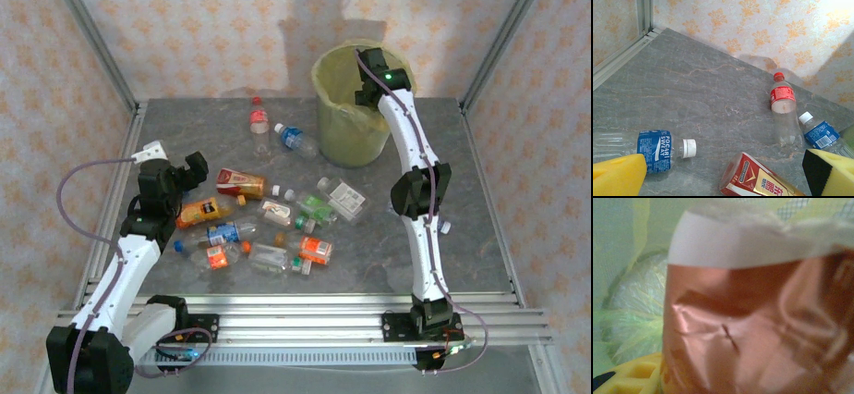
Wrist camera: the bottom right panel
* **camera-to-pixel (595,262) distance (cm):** 24.7
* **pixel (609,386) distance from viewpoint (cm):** 5.4
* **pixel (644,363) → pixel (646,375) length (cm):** 0.8
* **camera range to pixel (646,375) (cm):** 6.3
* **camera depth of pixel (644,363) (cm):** 6.9
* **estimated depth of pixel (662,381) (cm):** 5.8
